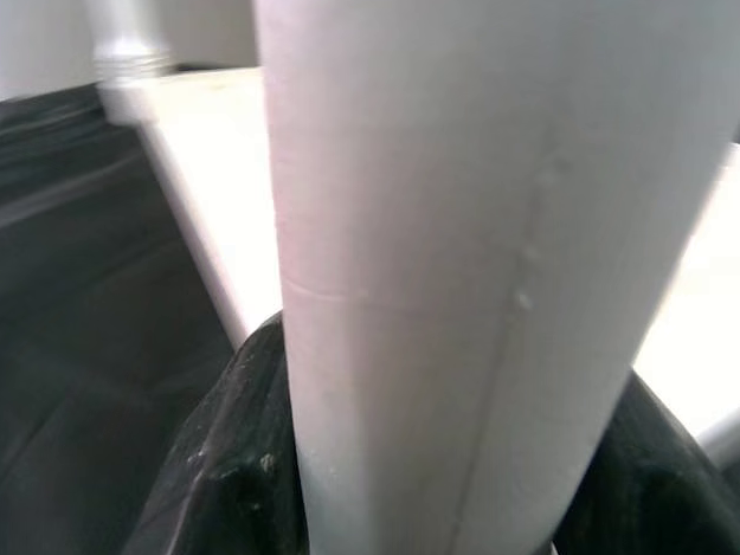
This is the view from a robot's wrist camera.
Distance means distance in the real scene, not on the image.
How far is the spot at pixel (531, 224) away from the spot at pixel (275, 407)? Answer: 0.038 m
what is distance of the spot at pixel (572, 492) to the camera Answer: 0.061 m
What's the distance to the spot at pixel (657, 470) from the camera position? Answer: 0.055 m
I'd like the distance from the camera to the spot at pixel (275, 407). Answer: 0.060 m
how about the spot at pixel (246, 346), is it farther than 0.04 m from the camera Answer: Yes
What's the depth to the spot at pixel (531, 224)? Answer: 0.049 m
